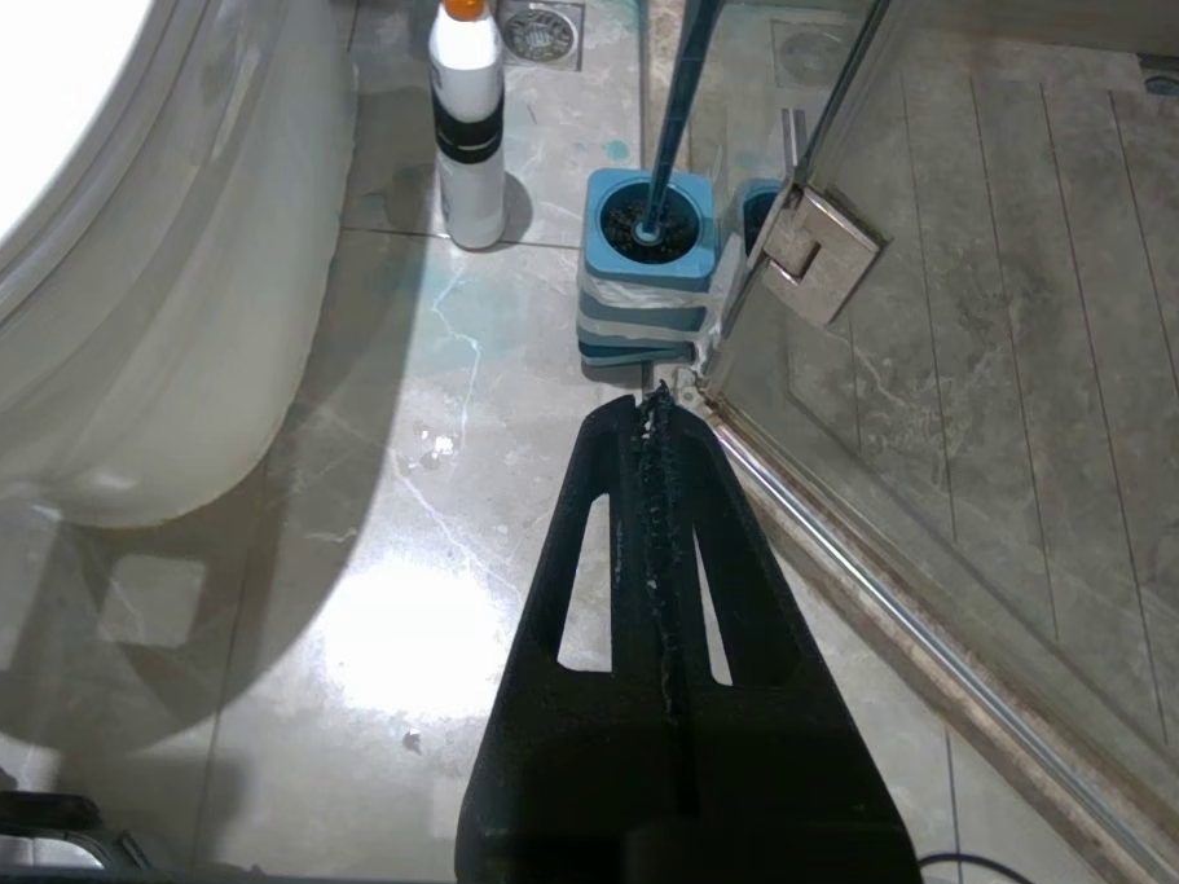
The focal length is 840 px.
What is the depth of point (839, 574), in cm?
67.7
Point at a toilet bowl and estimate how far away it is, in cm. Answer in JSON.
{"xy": [36, 179], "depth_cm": 32.0}
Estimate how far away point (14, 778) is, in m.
0.630
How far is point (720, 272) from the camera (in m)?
0.621
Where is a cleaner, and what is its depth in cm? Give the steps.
Position in the image: (469, 86)
Edge pixels: (435, 125), (502, 123)
Size in pixels = √((502 - 435)² + (125 - 123)²) = 67 px
Actual size ≈ 5.4 cm
Depth = focal length × actual size / size in pixels = 840 × 5.4 / 67 = 67.7 cm
